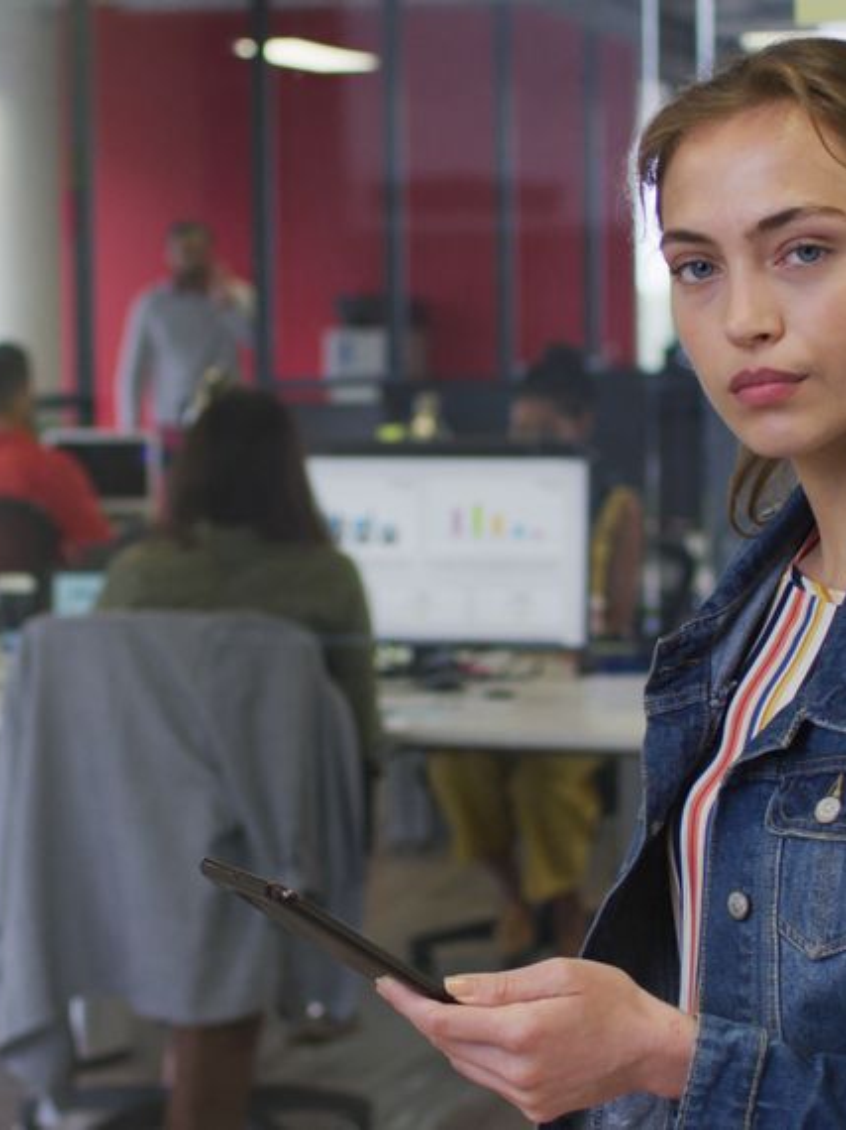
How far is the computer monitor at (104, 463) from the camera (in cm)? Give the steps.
Endpoints: (47, 442), (155, 451)
Actual size ≈ 17.3 cm
Size in pixels = √((155 - 47)² + (451 - 442)²) = 108 px
Focal length ≈ 2390 px
Depth = focal length × actual size / size in pixels = 2390 × 17.3 / 108 = 382.8 cm
